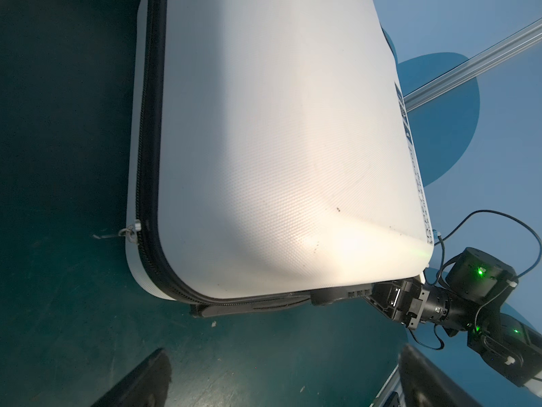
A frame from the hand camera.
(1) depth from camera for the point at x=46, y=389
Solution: ~6.9 inches
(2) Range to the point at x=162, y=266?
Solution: ~5.1 inches
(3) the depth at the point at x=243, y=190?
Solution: ~3.9 inches
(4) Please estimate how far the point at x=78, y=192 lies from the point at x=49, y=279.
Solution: ~2.8 inches
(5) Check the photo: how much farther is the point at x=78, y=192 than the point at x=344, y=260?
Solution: ~3.9 inches
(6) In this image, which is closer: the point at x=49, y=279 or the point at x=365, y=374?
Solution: the point at x=49, y=279
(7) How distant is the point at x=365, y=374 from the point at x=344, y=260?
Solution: ~19.3 inches
